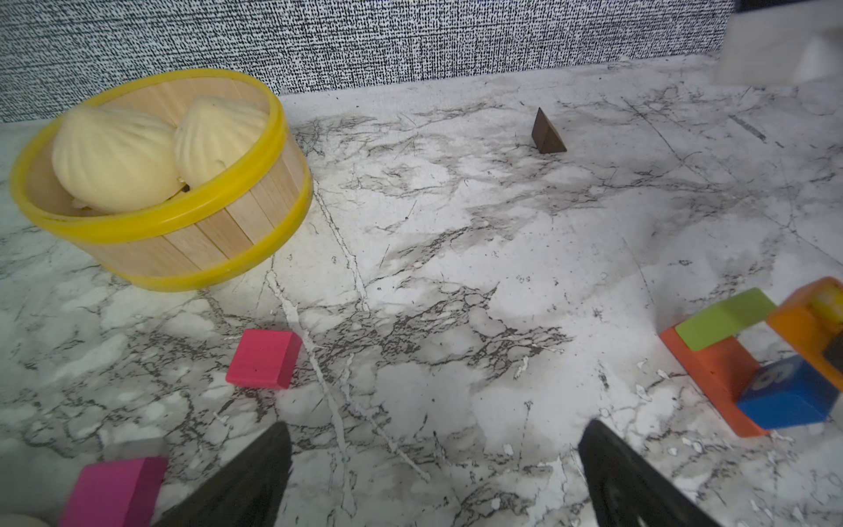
If you numbered the pink-red cube @ column 261, row 366 and the orange block @ column 721, row 366 from right to left, which would get number 1: the orange block @ column 721, row 366 or the pink-red cube @ column 261, row 366? Answer: the orange block
If the orange block @ column 721, row 366 started tipping sideways toward the pink-red cube @ column 261, row 366, which side of the orange block @ column 721, row 366, right or left as the camera sees it, would need a brace? Answer: left
